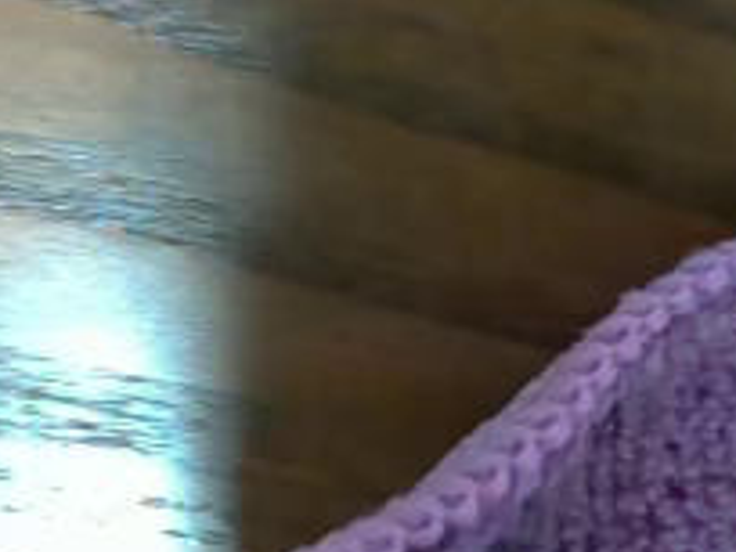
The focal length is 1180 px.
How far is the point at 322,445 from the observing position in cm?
10.1

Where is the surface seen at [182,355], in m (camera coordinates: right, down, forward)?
(-0.015, 0.007, 0.100)

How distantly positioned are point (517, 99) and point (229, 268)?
28mm

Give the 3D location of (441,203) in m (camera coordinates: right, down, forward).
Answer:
(0.006, -0.006, 0.095)

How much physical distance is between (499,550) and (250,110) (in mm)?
42

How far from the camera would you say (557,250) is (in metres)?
0.095

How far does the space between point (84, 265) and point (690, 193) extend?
5.0 cm

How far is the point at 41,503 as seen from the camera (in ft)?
0.344

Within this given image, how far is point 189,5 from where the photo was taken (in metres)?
0.093

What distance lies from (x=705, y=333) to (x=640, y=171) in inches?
0.57

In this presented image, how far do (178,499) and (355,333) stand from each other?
22 millimetres

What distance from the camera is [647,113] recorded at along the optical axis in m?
0.092

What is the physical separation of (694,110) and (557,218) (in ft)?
0.046

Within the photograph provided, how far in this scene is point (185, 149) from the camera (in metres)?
0.096

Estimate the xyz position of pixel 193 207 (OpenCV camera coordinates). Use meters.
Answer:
(-0.014, -0.006, 0.097)

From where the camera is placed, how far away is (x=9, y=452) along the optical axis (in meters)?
0.104

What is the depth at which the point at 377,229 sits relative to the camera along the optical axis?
0.096 m

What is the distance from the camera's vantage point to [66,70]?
95 millimetres
